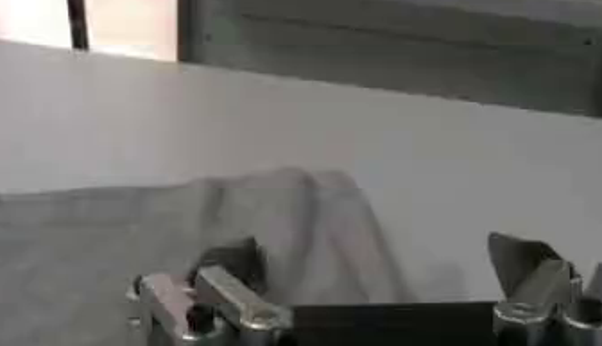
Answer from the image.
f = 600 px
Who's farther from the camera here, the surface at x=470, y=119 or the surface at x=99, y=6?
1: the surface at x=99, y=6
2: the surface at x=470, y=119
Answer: 1: the surface at x=99, y=6
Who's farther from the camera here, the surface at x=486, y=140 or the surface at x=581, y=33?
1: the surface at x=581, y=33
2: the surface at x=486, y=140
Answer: 1: the surface at x=581, y=33
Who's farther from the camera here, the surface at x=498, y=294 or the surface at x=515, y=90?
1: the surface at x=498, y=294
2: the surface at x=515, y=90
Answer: 2: the surface at x=515, y=90
